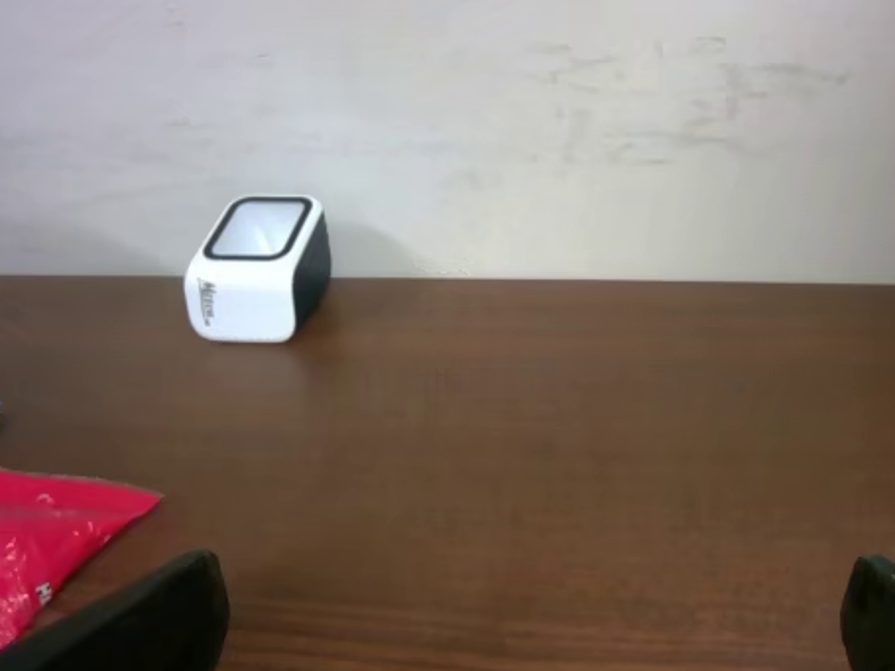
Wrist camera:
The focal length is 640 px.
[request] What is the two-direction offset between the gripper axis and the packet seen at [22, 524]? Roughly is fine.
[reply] 24cm to the left; 13cm down
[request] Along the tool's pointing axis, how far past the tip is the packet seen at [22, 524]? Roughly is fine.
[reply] about 17cm
